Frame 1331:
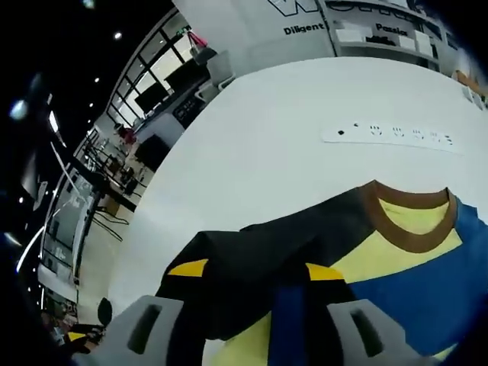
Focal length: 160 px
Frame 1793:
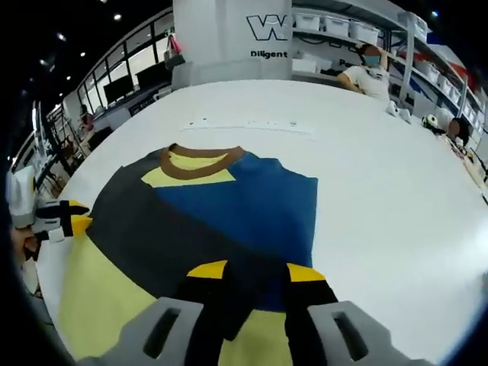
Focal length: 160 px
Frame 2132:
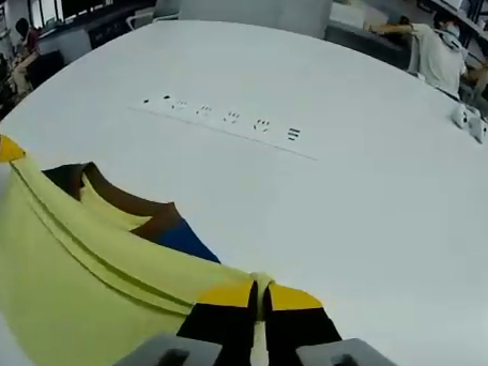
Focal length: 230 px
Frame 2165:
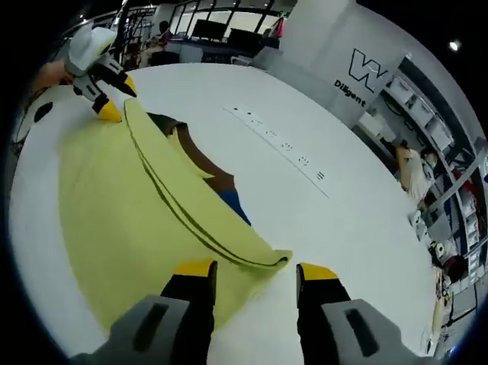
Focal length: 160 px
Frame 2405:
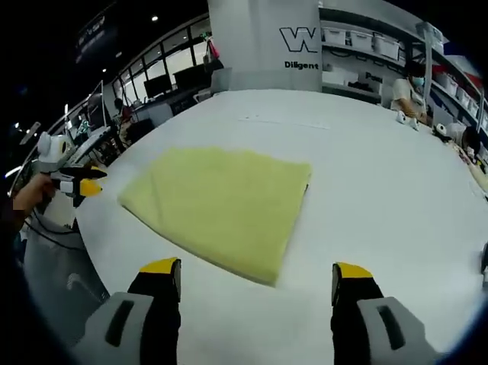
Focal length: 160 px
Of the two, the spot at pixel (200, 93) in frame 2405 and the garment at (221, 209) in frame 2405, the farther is the spot at pixel (200, 93) in frame 2405.
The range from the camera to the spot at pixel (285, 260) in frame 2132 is 180 millimetres.
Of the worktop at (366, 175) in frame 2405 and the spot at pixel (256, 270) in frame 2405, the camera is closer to the spot at pixel (256, 270) in frame 2405.
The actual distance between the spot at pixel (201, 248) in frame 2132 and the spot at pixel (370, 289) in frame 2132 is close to 154 millimetres.
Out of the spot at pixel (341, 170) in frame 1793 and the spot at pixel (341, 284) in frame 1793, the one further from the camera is the spot at pixel (341, 170) in frame 1793.
